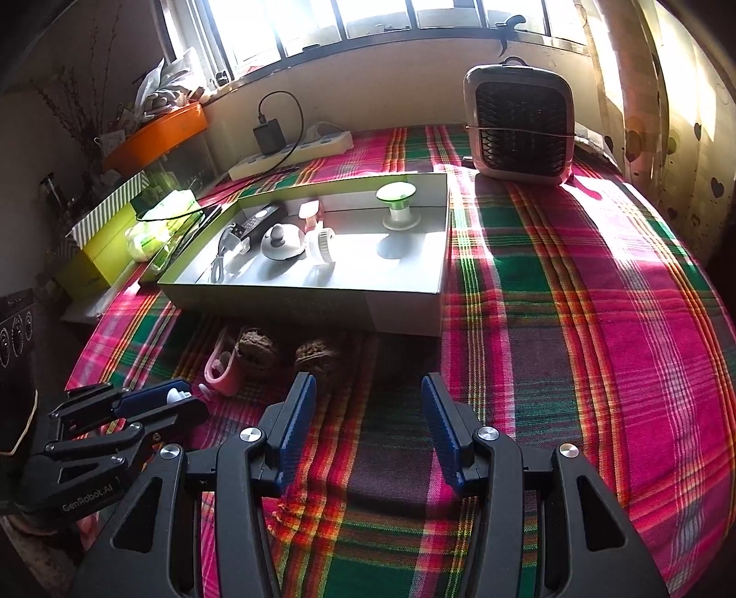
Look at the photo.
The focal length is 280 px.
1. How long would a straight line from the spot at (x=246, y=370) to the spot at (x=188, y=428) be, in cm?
Approximately 5.3 cm.
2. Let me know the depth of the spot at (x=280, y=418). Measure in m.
Approximately 0.086 m.
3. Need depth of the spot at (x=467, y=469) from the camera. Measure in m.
Approximately 0.067 m.
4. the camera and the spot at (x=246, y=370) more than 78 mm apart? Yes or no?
Yes.
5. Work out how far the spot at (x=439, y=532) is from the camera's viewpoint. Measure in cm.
Approximately 9.0 cm.
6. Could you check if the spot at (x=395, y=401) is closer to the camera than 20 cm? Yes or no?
Yes.
